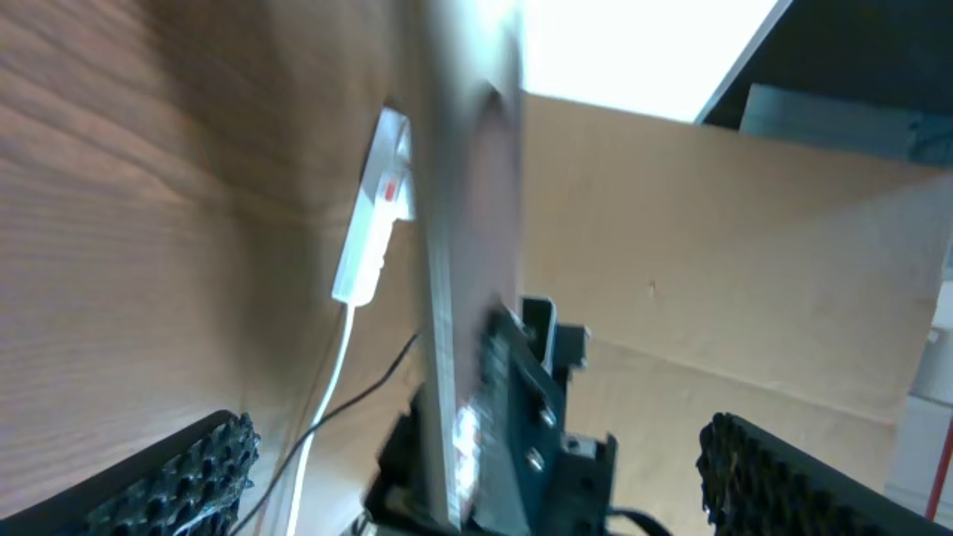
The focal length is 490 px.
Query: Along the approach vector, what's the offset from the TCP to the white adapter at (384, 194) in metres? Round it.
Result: 0.39 metres
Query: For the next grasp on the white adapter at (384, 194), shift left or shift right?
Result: left
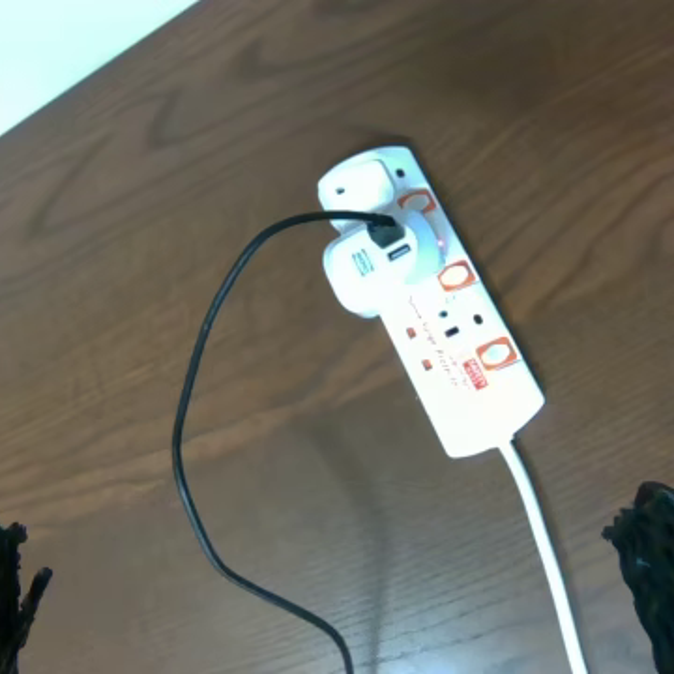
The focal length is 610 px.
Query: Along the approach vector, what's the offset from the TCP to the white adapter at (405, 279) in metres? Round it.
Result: 0.27 metres
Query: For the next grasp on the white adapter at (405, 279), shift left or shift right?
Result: right
